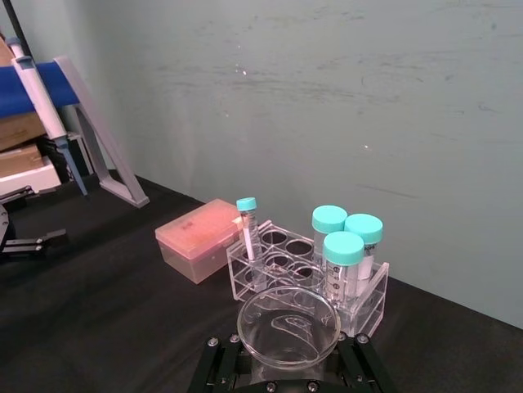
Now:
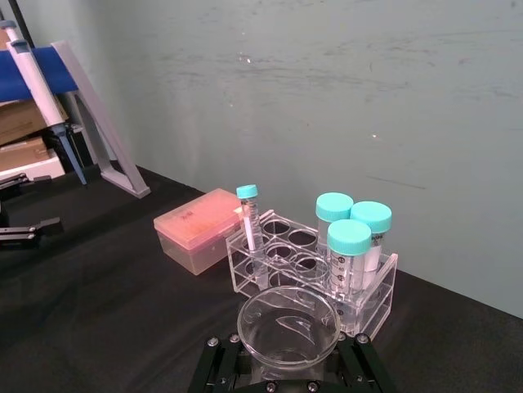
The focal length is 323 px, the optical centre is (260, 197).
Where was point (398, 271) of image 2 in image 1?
[390, 278]
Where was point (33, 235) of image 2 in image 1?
[41, 247]
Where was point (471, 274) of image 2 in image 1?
[461, 280]
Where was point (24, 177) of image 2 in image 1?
[30, 189]
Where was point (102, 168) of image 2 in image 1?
[101, 177]
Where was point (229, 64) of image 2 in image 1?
[225, 76]
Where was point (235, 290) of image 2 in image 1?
[235, 297]
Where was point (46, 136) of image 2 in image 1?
[41, 143]
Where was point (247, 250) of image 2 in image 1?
[246, 260]
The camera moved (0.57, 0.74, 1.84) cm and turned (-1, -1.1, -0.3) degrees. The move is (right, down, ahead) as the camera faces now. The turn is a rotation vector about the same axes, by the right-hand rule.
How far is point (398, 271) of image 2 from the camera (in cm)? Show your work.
Same point in image 1: (390, 278)
Lens distortion: small
Without the rotation = (390, 278) rotated by (1, 1.1, 0.3) degrees = (396, 273)
Shift in x = 396 − 398 = -2 px, too small to triangulate
Depth by eye ≈ 37.7 cm
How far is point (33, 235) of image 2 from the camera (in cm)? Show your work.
Same point in image 1: (41, 247)
Lens distortion: small
Without the rotation = (41, 247) rotated by (1, 1.1, 0.3) degrees = (50, 240)
Shift in x = 50 − 33 = 17 px
Pixels from centre = 50 − 260 = -210 px
Depth = (focal length × move right − pixels from centre × move ahead) ÷ shift = (323 × 0.57 − (-210) × 1.84) ÷ 17 = (184.11 − (-386.4)) ÷ 17 = 570.51 ÷ 17 = 33.6 cm
